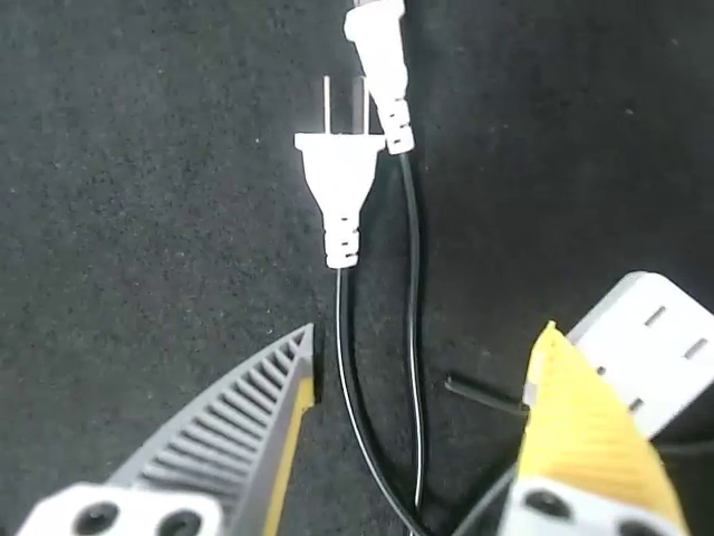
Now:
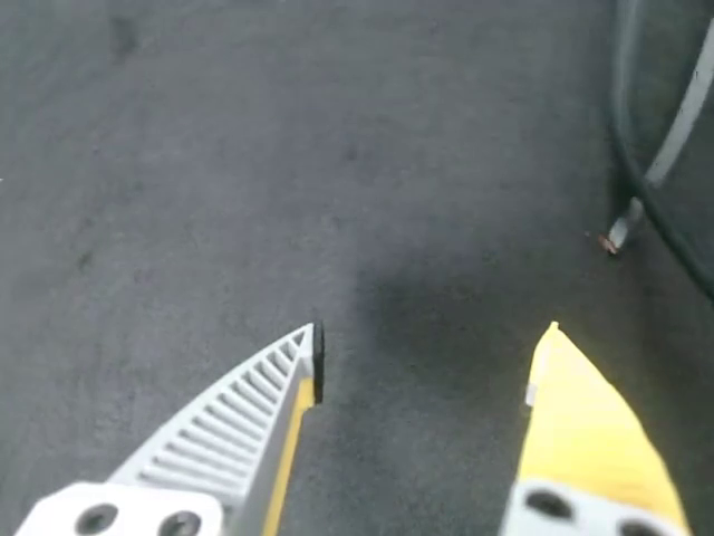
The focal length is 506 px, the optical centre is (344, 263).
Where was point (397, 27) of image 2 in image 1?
hidden
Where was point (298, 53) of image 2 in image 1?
hidden
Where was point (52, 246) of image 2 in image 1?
out of view
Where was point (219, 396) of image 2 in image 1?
on the gripper
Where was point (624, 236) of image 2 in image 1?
out of view
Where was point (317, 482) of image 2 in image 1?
out of view
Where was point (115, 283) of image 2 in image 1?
out of view
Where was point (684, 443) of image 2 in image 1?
out of view
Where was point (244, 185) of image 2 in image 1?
out of view
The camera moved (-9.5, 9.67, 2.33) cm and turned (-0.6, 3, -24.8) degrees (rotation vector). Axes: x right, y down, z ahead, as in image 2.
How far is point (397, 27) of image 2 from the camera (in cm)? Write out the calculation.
Same point in image 1: hidden, so can't triangulate
Depth ≈ 13.4 cm
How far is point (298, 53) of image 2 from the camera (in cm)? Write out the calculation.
Same point in image 1: hidden, so can't triangulate
Depth ≈ 13.6 cm
